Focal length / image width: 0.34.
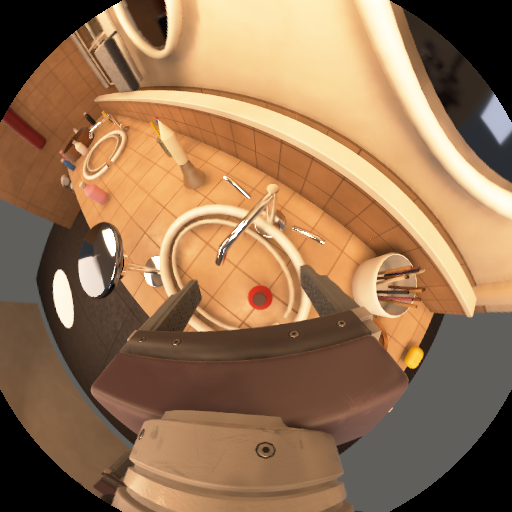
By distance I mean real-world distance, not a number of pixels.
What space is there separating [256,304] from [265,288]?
64 millimetres

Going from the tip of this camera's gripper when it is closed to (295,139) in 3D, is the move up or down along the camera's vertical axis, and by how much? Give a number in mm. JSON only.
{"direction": "up", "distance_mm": 324}

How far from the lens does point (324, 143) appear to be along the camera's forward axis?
13.98 inches

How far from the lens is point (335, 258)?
1.811 feet

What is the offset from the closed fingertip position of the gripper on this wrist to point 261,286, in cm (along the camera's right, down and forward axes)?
(2.2, 4.9, 25.6)

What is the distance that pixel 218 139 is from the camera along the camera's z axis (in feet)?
1.91

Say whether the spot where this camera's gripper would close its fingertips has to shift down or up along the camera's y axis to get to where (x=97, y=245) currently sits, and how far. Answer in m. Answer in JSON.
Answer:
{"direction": "up", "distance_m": 0.054}

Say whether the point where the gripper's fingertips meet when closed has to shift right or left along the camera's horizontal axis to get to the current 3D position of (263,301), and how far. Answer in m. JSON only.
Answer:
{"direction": "right", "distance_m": 0.024}

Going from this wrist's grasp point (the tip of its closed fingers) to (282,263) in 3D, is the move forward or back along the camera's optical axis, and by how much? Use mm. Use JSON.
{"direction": "forward", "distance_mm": 342}

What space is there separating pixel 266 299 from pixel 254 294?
4.4 centimetres

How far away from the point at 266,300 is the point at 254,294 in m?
0.04

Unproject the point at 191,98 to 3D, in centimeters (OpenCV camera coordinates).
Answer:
(-24.2, -59.1, 42.9)

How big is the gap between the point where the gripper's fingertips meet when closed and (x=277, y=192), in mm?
256

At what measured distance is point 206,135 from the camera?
0.60 metres

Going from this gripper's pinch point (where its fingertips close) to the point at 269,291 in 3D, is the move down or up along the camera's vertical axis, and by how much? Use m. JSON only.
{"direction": "down", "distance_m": 0.061}

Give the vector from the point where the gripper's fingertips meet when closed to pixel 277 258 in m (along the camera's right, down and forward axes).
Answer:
(0.073, -0.022, 0.347)

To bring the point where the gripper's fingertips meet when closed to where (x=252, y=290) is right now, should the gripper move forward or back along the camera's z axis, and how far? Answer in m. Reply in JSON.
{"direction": "forward", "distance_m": 0.253}

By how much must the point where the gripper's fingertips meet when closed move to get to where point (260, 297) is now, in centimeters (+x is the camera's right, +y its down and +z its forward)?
(1.8, 6.4, 20.1)

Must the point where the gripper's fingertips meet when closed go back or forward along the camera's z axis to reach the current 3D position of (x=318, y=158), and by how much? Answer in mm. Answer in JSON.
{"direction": "forward", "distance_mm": 190}

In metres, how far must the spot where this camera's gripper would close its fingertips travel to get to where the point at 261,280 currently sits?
0.37
